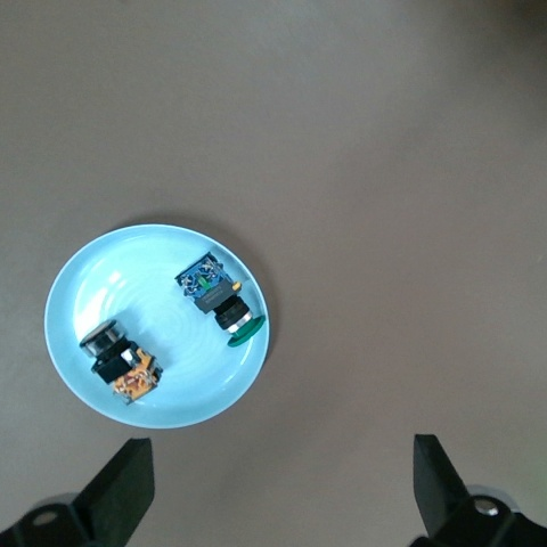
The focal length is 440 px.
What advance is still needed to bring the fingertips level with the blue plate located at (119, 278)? That'd be 21.8 centimetres.
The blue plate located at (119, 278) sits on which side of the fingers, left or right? I'd say left.
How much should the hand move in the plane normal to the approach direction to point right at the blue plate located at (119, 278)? Shift 15.7 centimetres left and 4.3 centimetres up.
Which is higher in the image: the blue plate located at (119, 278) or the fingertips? In the image, the blue plate located at (119, 278) appears higher than the fingertips.
